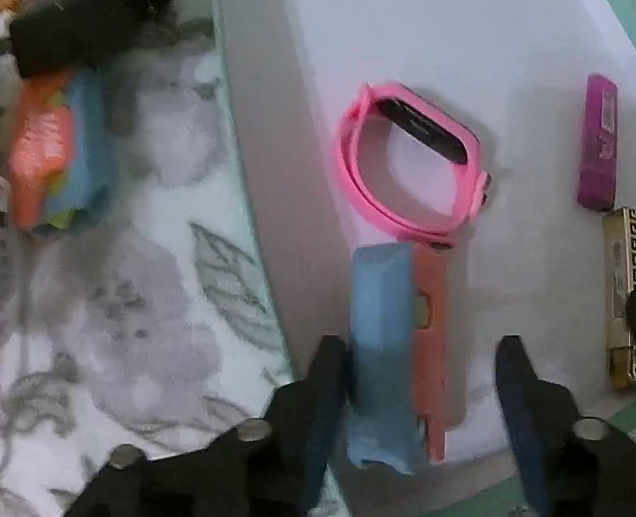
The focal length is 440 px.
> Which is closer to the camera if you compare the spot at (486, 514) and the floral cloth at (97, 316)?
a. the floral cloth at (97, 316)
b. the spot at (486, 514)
b. the spot at (486, 514)
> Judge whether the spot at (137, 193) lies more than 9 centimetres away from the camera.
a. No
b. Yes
b. Yes
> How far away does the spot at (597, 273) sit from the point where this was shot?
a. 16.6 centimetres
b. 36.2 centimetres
a. 16.6 centimetres
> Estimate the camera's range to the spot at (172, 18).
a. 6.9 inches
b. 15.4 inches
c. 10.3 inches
a. 6.9 inches
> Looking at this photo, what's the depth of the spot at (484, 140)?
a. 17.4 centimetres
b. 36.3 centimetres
a. 17.4 centimetres
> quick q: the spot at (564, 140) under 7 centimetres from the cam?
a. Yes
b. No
b. No
